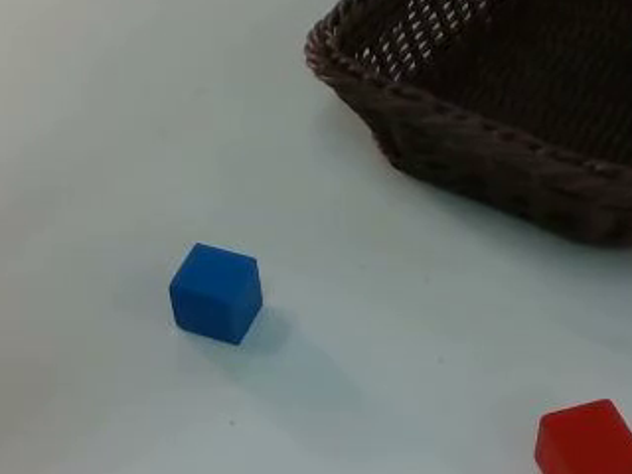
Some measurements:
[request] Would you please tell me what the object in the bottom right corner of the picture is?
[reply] It is a red block, partly cut off by the edge of the picture.
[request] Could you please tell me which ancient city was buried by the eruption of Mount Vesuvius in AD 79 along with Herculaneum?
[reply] The city was Pompeii.
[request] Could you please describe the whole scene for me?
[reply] A blue cube and a red block rest on a plain, pale surface. A dark brown woven basket sits in the upper right, partly out of view.
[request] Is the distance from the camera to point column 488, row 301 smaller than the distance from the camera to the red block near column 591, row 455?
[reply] no
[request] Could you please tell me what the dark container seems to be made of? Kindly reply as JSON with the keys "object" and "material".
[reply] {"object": "dark container", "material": "woven wicker or a wicker-like material"}
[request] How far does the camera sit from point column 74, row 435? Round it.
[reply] approx. 19 inches
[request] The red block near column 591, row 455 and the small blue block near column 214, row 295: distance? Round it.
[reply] approx. 6 inches
